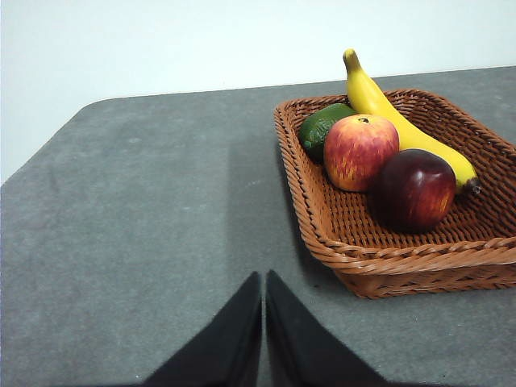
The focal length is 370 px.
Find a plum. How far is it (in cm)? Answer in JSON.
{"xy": [414, 189], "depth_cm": 27.4}
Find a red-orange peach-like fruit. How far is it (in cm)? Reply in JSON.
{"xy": [359, 151], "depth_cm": 32.2}
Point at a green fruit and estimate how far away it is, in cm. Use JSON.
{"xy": [321, 125], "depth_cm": 38.7}
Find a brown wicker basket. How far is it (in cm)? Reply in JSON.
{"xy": [379, 263], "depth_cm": 20.8}
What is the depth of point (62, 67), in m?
0.66
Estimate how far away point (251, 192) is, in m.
0.39
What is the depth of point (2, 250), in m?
0.33
